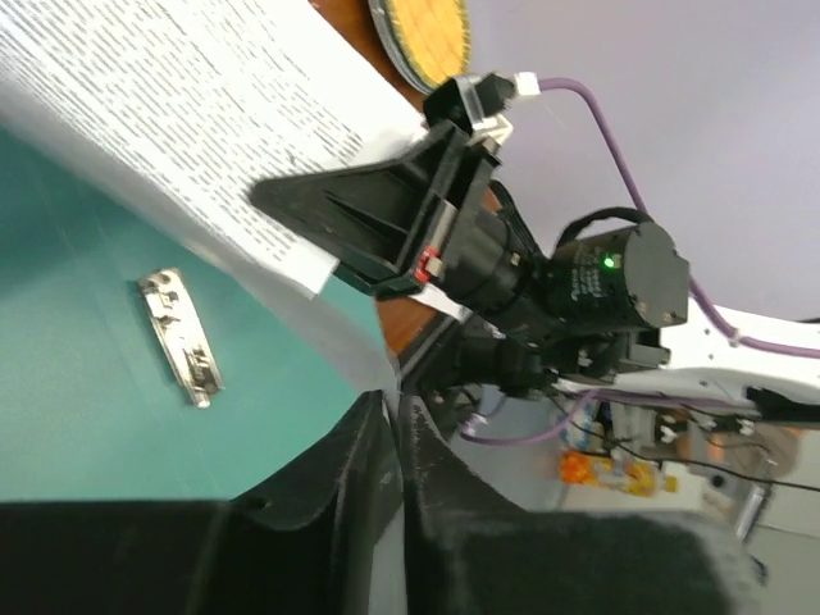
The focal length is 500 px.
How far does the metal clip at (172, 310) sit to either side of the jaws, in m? left 0.16 m
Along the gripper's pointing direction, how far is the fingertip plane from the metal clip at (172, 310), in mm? 150 mm
